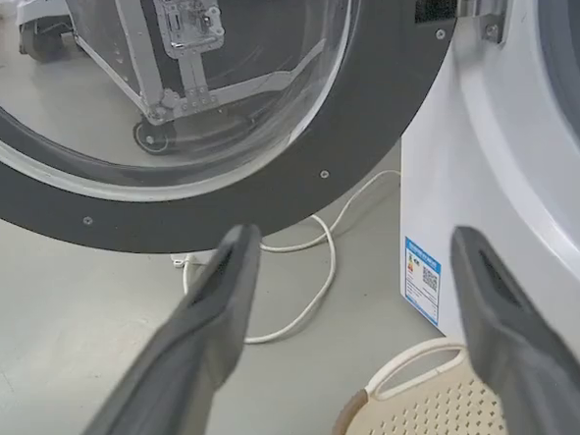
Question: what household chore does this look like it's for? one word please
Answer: laundry

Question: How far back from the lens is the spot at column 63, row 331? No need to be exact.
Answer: 0.75 metres

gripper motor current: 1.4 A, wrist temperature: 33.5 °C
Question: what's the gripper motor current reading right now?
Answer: 1.4 A

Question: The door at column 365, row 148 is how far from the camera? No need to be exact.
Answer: 0.42 metres

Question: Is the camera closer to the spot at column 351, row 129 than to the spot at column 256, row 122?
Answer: no

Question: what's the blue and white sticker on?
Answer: the white machine's front

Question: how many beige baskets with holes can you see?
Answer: there is one beige basket.

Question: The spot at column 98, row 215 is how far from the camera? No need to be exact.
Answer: 0.42 metres

